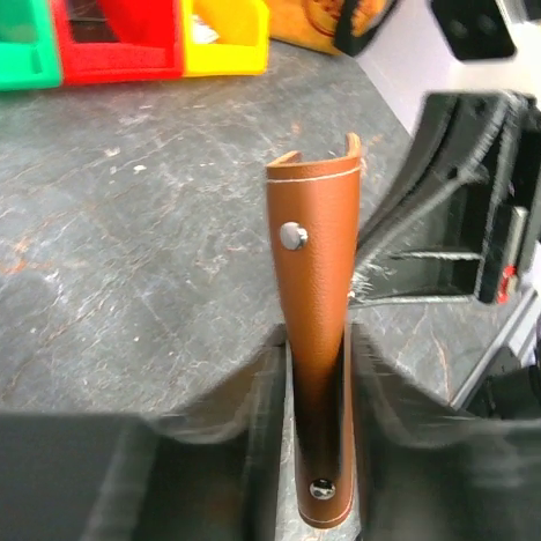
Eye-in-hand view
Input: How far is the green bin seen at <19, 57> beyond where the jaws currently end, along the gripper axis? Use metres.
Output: 0.242 metres
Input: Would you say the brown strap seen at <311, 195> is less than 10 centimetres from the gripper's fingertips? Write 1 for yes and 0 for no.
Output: 1
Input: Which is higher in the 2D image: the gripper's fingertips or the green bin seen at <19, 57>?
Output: The green bin seen at <19, 57>
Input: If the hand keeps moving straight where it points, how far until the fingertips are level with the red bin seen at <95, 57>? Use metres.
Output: 0.283 metres
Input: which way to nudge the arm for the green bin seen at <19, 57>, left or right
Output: Left
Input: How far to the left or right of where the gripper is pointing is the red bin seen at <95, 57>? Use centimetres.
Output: Left 17.9 centimetres
